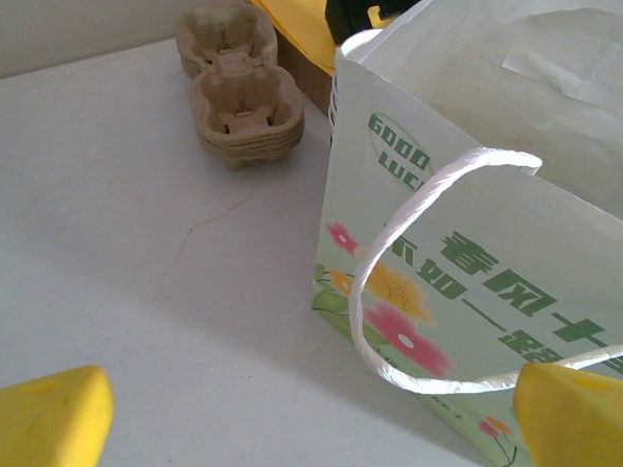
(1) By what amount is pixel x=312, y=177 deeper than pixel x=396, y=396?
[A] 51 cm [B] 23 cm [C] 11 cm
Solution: [C]
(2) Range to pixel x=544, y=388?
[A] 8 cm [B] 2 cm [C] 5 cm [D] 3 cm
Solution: [A]
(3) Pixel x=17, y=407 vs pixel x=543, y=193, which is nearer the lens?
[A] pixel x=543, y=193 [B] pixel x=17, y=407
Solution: [B]
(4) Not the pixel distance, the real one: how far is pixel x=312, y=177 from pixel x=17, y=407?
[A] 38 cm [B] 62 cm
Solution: [A]
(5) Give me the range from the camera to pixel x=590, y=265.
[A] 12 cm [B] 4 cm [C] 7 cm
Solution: [A]
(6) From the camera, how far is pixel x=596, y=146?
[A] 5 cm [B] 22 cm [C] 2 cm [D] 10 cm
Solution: [B]
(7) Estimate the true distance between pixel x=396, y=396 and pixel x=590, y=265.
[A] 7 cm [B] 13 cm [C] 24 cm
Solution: [C]
